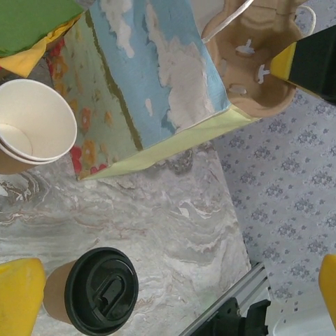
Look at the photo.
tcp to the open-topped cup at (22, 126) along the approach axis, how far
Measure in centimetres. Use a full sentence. Along the gripper's pointing direction, the open-topped cup at (22, 126) lies ahead of the fingertips by 26.3 centimetres.
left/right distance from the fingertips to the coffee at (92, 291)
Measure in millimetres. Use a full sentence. Measured sideways from the fingers, the position of the coffee at (92, 291) is 86 millimetres to the left.
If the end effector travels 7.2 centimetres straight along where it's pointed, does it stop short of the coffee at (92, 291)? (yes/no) yes
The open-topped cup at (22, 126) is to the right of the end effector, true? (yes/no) no
